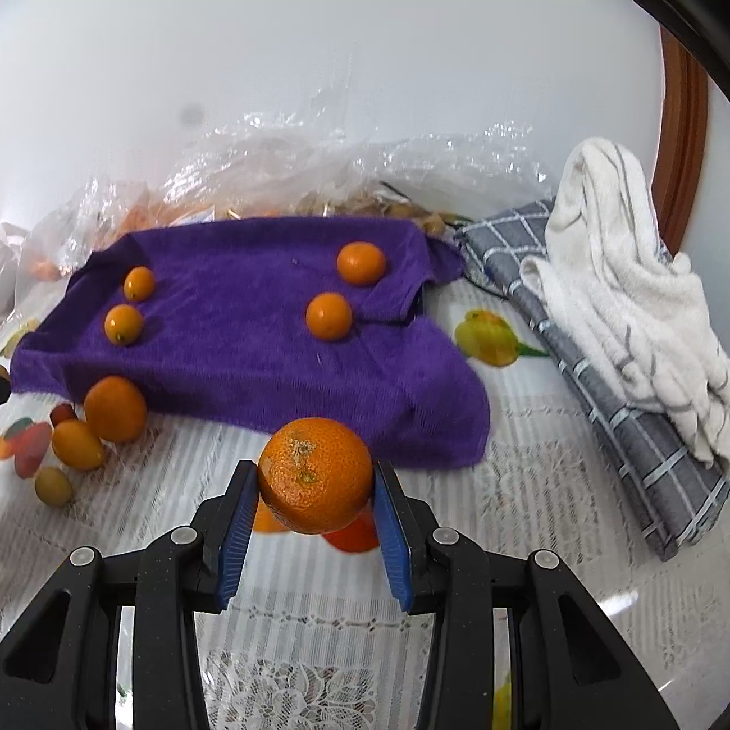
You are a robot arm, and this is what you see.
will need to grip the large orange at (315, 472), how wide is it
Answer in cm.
3.7 cm.
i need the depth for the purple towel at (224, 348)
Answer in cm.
24.4 cm.
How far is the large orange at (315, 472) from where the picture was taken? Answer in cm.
10.3 cm.
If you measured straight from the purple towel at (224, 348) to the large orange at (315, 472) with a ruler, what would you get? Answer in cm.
16.3 cm.
